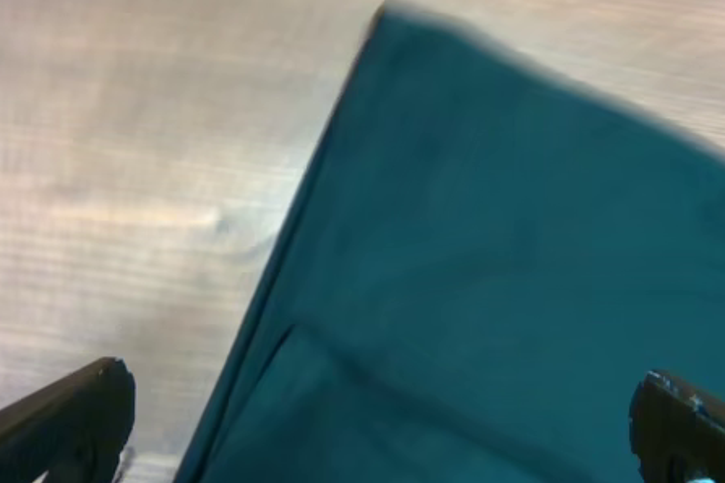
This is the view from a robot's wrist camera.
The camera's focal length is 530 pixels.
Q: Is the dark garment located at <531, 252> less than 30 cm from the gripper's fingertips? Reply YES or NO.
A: YES.
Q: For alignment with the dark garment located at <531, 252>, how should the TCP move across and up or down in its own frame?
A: 8.4 cm right / 8.8 cm down.
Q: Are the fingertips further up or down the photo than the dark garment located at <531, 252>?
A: Down.
